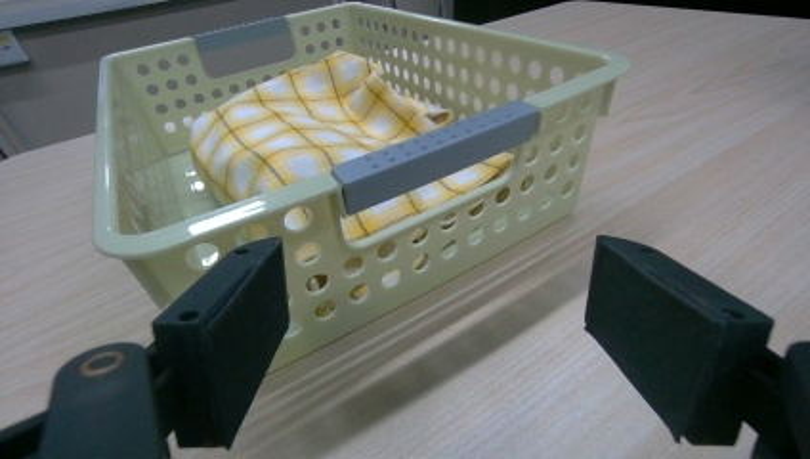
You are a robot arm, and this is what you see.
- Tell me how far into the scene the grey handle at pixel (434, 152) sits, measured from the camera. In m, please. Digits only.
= 0.133
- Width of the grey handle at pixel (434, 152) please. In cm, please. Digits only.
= 1.5
